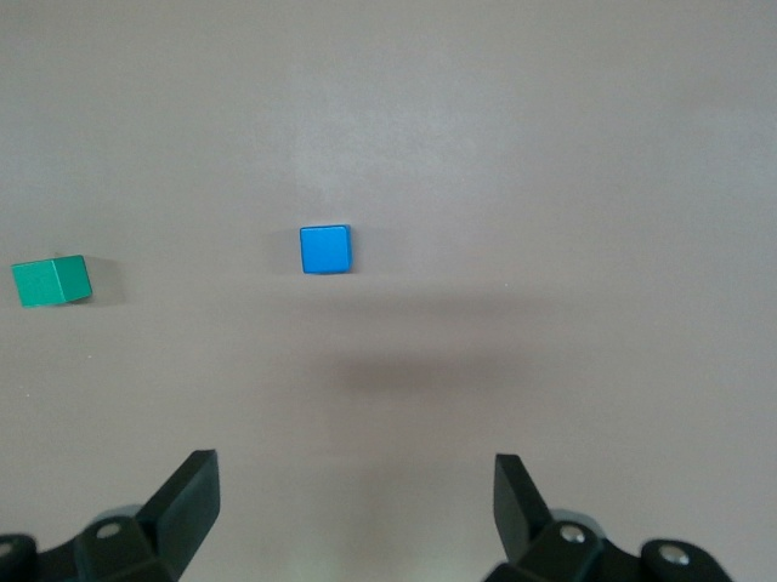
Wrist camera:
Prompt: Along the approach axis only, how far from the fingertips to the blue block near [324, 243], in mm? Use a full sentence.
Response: Moving straight along its axis, the tool tip reaches the level of the blue block near [324, 243] after 352 millimetres.

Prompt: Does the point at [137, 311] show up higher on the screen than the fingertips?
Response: Yes.

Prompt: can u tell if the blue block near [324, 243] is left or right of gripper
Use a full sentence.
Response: Relative to the gripper, the blue block near [324, 243] is on the left.

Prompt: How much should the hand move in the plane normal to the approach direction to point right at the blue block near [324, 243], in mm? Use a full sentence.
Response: It's 58 millimetres left and 73 millimetres up in the gripper's frame.

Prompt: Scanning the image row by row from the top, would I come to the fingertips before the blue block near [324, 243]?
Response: No.

